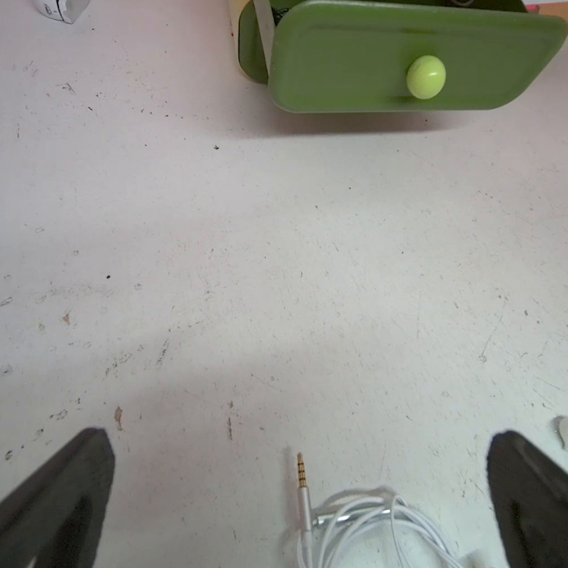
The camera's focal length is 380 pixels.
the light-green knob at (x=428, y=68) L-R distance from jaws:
Right by 2.9 inches.
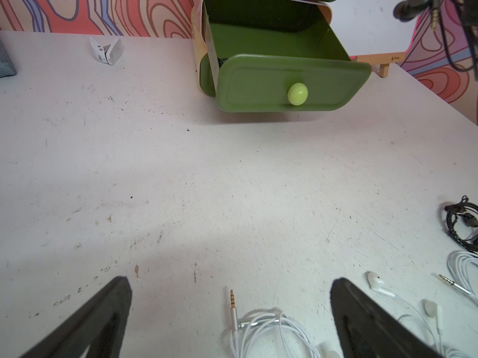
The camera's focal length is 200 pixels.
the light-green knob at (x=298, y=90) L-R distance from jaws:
Right by 3.0 inches.
